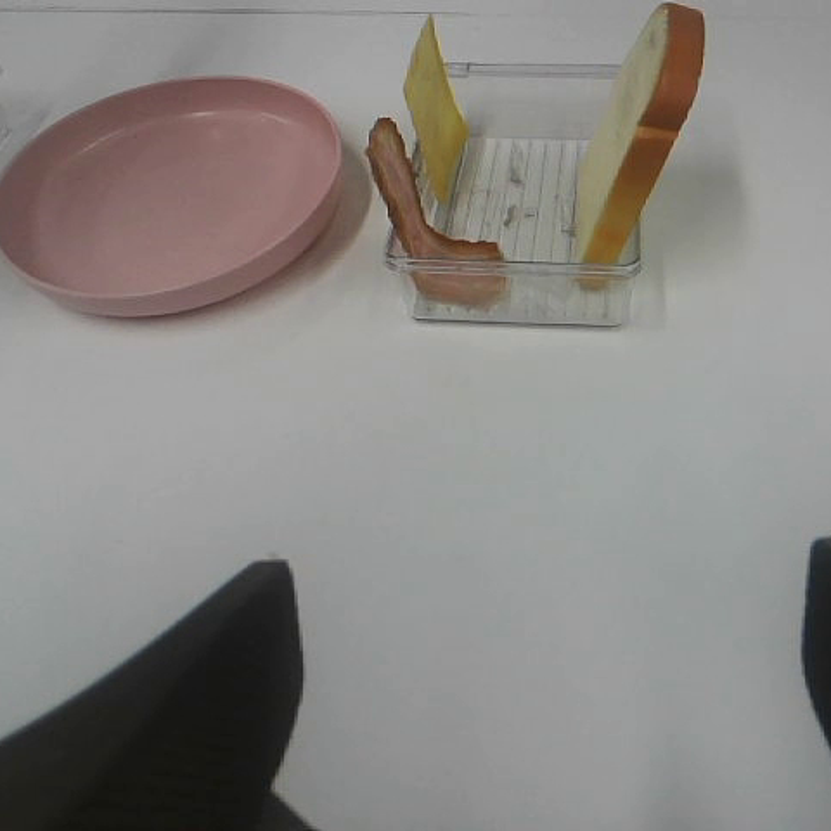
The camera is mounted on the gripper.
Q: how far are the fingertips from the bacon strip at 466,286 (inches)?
13.6 inches
